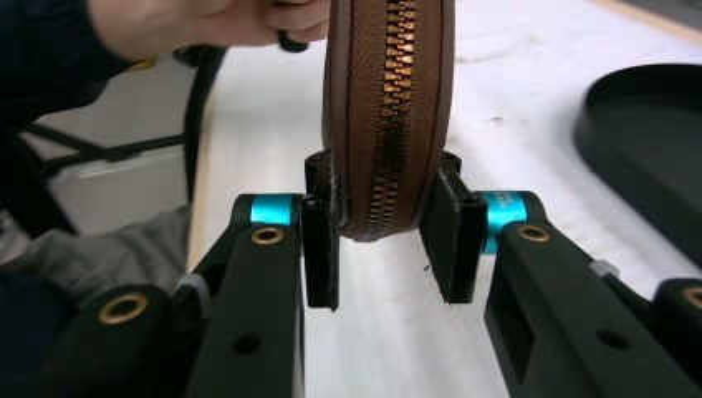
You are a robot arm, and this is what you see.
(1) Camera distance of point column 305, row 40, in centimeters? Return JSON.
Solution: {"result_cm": 25.2}
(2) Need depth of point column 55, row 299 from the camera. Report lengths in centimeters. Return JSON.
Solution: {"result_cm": 32.0}
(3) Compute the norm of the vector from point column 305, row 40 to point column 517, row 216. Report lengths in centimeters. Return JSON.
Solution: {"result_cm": 21.3}
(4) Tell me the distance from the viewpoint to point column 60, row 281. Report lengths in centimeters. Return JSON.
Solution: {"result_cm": 34.9}
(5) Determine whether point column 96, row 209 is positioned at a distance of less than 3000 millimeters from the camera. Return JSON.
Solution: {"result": true}
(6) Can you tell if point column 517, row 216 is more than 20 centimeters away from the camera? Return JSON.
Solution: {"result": false}
